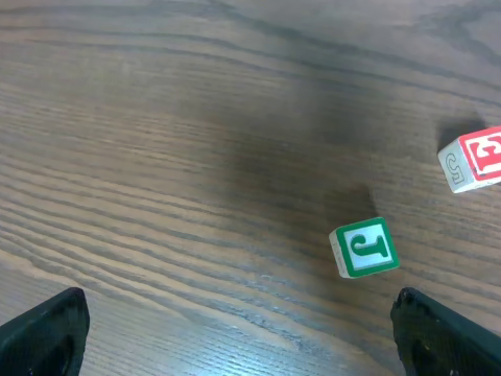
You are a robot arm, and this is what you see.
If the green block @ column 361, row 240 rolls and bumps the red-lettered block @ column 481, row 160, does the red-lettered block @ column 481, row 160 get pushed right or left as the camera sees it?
right
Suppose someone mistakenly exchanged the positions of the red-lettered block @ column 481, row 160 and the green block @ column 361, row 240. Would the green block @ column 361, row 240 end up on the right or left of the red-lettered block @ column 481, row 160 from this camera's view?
right
